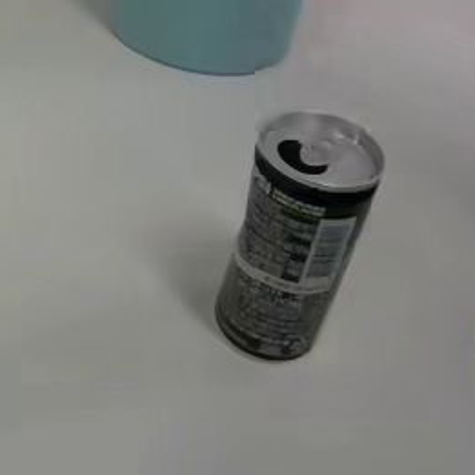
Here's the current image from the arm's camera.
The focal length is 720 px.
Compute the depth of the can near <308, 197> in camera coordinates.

It's about 27.0cm away.

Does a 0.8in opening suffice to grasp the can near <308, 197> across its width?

no

